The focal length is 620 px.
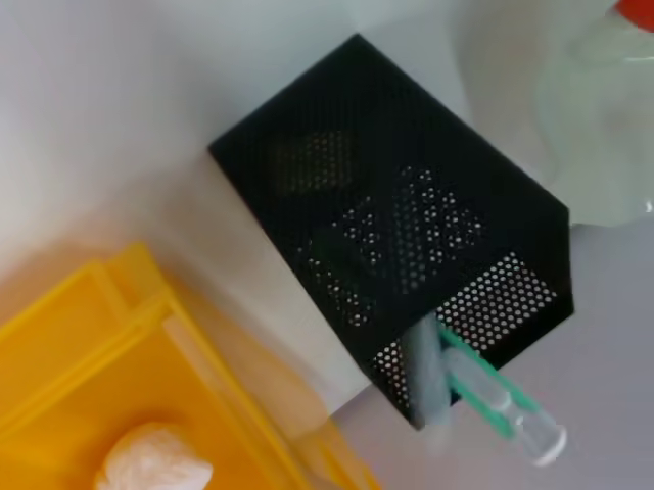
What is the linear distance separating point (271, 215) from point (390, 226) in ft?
0.140

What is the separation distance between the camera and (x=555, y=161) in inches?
12.87

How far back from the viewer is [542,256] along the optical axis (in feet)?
0.683

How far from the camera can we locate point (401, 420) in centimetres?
42.2

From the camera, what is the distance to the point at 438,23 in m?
0.252

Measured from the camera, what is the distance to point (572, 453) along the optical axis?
0.367 metres

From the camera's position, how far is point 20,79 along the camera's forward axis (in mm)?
181

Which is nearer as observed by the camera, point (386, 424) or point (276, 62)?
point (276, 62)

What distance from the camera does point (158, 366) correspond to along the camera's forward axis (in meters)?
0.294

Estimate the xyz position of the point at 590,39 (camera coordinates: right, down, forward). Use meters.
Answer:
(0.124, -0.101, 0.303)

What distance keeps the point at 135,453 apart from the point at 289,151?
6.63 inches

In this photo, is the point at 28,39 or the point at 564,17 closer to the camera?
the point at 28,39

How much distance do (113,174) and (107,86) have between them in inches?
1.33

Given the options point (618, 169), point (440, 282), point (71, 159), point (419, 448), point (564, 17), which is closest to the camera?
point (440, 282)

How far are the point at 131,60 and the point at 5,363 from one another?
102 millimetres

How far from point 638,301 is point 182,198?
0.294 metres

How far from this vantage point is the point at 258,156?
220 mm

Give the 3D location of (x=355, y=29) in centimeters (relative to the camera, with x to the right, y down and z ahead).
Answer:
(0.8, -8.1, 23.1)

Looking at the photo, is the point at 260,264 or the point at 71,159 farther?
the point at 260,264

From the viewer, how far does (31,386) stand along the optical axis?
0.186 m

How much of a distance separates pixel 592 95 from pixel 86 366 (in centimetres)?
27.6

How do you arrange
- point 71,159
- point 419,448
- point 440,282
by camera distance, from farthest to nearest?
point 419,448, point 71,159, point 440,282

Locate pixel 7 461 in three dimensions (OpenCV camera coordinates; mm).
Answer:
(-145, 96, 278)
